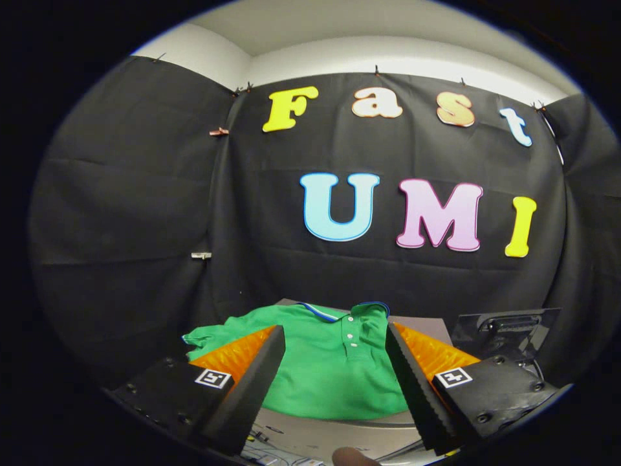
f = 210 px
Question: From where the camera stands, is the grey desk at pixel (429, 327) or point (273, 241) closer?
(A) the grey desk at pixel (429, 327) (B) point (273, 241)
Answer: A

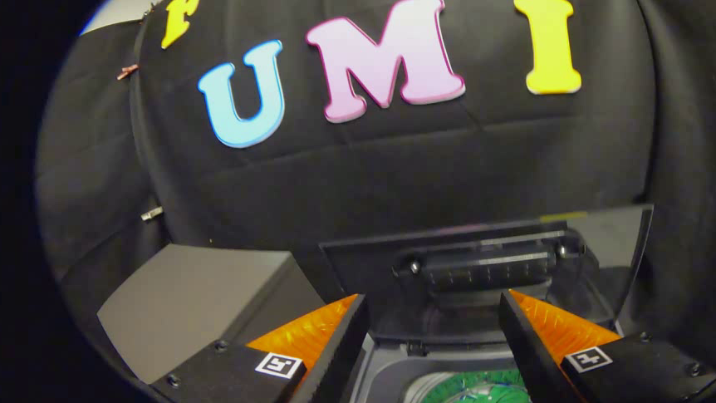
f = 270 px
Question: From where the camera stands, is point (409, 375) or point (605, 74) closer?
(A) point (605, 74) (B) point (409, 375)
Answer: B

